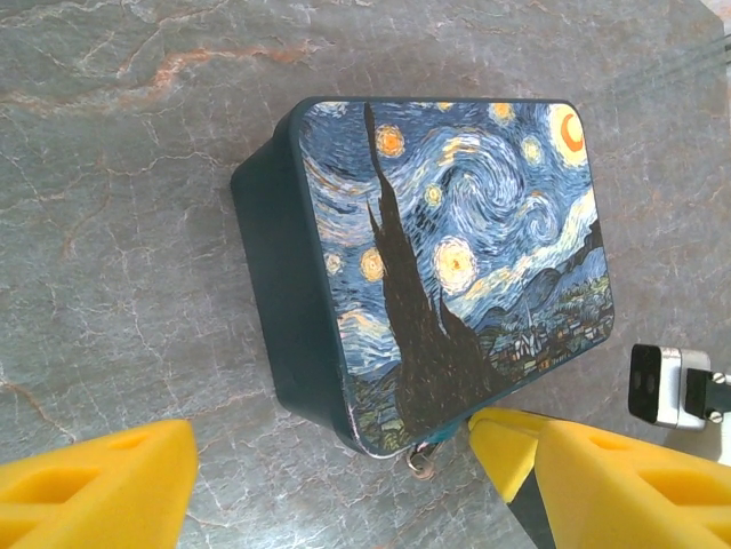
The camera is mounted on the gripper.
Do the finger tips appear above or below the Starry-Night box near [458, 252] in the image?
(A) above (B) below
B
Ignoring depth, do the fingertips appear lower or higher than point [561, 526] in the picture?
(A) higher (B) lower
A
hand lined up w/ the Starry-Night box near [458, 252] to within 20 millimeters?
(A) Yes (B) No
B
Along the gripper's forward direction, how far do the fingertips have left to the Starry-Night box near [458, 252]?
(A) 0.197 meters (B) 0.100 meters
B
